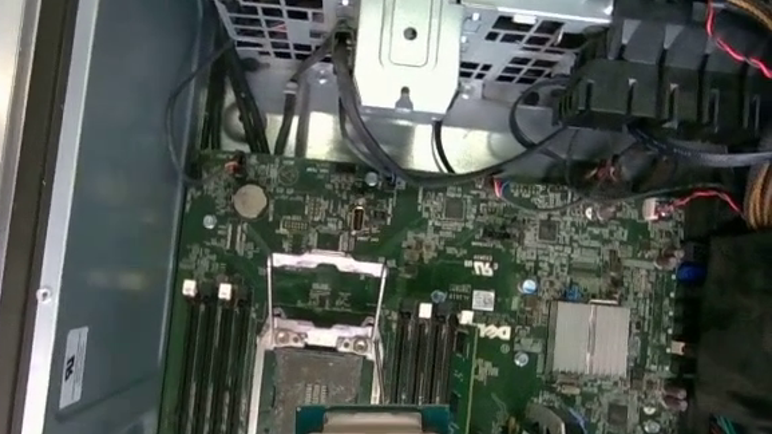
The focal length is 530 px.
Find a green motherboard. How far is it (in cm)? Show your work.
Position in the image: (487, 307)
Opposite edges: (171, 335), (671, 345)
Size in pixels = √((671 - 171)² + (345 - 335)²) = 500 px
Physical size ≈ 30.1 cm
Distance from the camera = focal length × physical size / size in pixels = 530 × 30.1 / 500 = 31.9 cm
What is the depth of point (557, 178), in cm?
33.6
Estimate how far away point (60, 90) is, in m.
0.171
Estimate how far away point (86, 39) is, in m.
0.173
